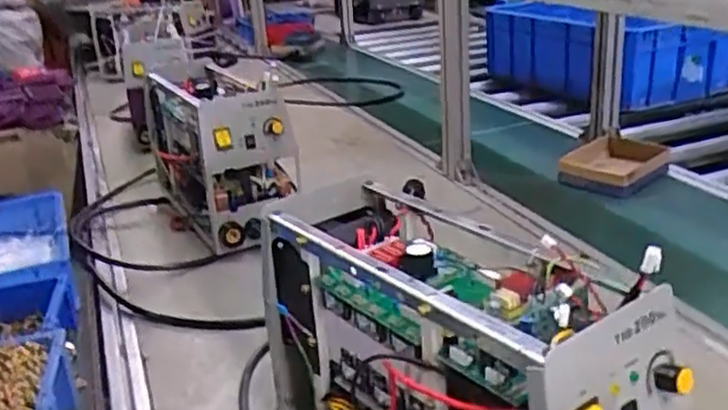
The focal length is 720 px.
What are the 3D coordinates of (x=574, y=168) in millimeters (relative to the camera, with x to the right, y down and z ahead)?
(378, -66, 1281)

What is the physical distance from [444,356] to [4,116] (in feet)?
7.076

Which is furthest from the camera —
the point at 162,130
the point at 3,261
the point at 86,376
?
the point at 162,130

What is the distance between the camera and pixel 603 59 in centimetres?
163.3

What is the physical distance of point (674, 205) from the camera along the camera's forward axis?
120.0cm

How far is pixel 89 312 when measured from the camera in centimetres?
97.9

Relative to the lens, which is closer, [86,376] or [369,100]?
[86,376]

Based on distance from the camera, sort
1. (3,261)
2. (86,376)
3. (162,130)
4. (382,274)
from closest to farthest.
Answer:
(382,274) → (86,376) → (3,261) → (162,130)

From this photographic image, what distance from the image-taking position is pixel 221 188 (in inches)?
44.77

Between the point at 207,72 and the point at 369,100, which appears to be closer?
the point at 207,72

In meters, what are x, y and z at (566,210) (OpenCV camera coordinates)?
(0.378, 0.010, 1.335)

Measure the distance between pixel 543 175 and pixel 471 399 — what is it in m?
0.872

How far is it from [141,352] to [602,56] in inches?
48.16

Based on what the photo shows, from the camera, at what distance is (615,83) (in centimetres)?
167.3

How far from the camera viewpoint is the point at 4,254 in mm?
1100

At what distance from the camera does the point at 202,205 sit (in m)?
1.215

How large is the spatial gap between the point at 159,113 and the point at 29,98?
119.0cm

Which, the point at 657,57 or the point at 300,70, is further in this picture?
the point at 300,70

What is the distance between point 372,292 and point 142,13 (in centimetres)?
235.0

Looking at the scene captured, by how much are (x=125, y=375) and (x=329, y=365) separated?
32.4cm

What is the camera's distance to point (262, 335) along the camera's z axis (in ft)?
2.945

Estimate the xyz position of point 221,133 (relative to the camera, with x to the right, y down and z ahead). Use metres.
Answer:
(-0.212, -0.106, 1.068)

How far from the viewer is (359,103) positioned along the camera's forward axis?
1.997 m
